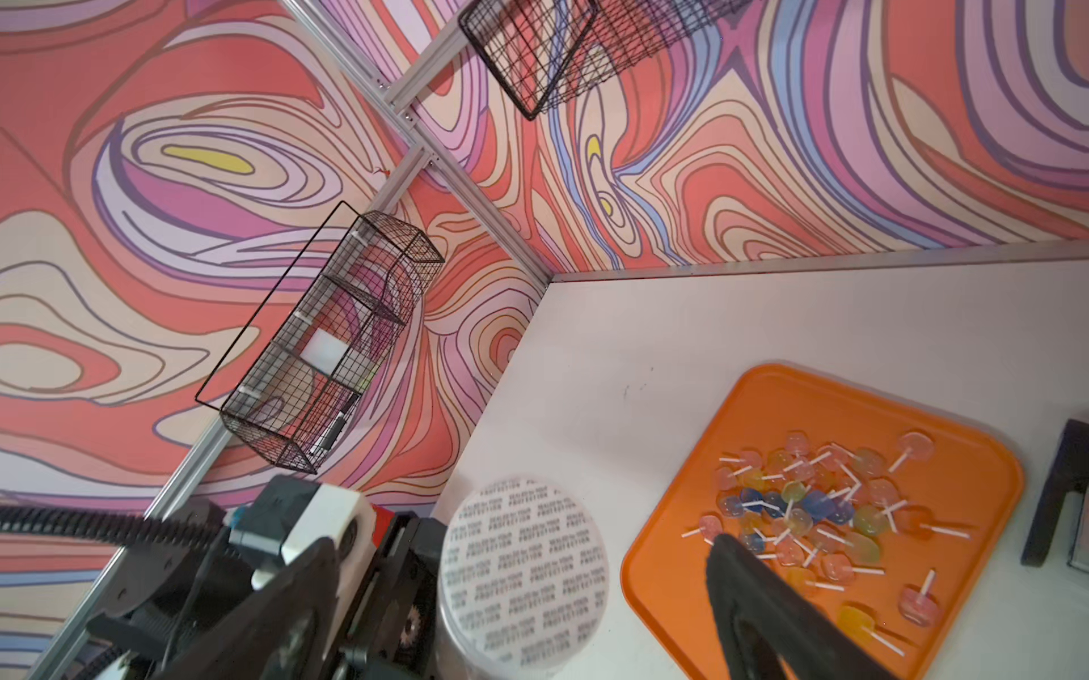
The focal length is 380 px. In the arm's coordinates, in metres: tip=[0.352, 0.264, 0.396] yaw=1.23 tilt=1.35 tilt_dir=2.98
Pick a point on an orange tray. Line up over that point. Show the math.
Orange tray: pixel (970, 483)
Where the gripper would land: (593, 591)
Gap right in the picture ≈ 0.174 m
Gap up in the picture ≈ 0.121 m
Picture right, in the arm's axes = (cos(yaw), sin(yaw)) = (cos(1.23), sin(1.23)) = (0.334, 0.942)
Picture up, in the arm's axes = (-sin(yaw), cos(yaw)) = (-0.942, 0.334)
Move = gap right × picture right + gap up × picture up = 0.174 × (0.334, 0.942) + 0.121 × (-0.942, 0.334) = (-0.056, 0.204) m
Goal = tip + move = (0.352, 0.264) + (-0.056, 0.204) = (0.296, 0.468) m
Distance to move = √((-0.056)² + 0.204²) = 0.212 m
Lined up to begin with (within 0.02 m)? 0.212 ≥ 0.02, so no
